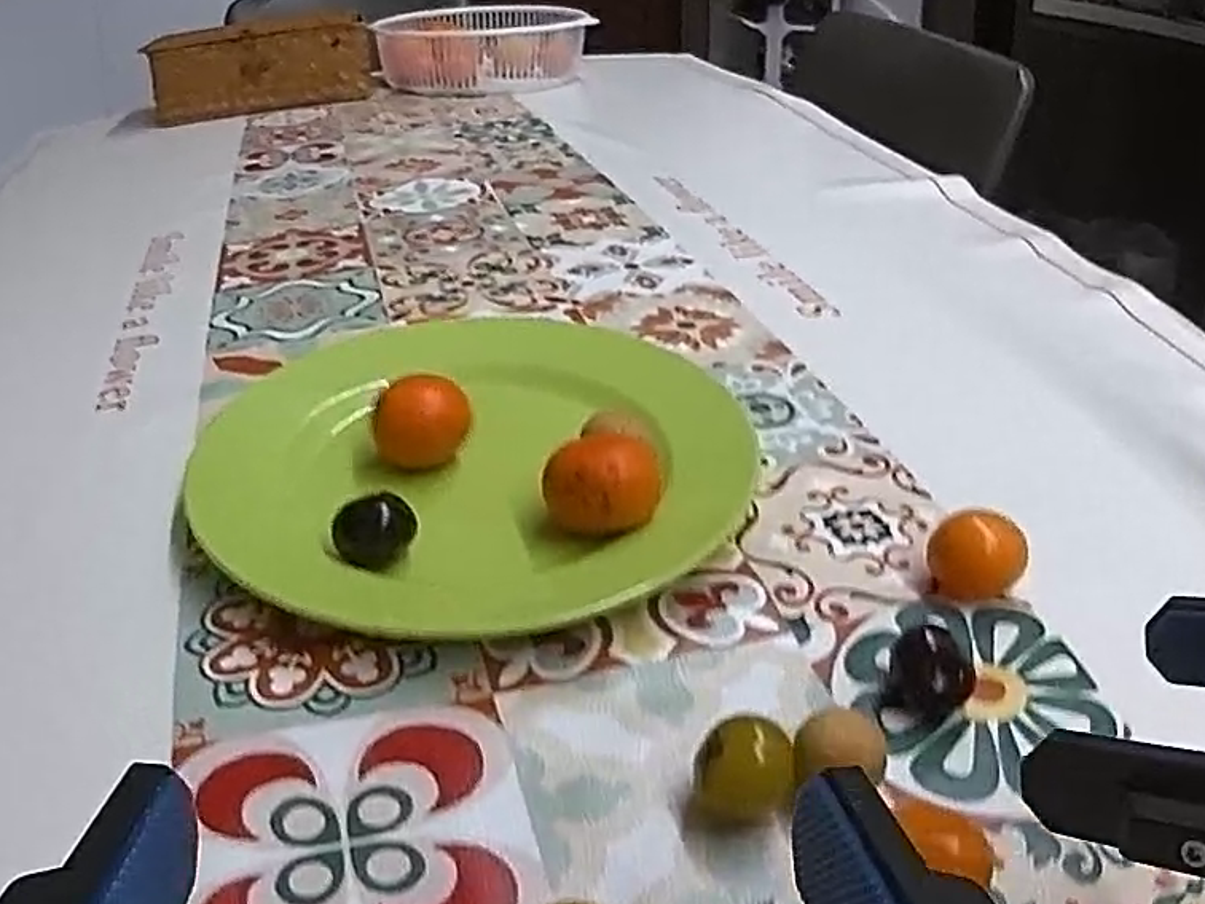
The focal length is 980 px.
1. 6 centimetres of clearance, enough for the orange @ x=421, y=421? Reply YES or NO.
YES.
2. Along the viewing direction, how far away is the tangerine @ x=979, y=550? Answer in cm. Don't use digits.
Thirty centimetres.
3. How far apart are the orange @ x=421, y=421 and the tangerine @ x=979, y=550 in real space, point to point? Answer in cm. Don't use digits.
Twenty-one centimetres.
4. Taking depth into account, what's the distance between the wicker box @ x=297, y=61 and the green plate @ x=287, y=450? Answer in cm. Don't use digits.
Seventy-nine centimetres.
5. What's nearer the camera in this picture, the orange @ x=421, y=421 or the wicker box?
The orange.
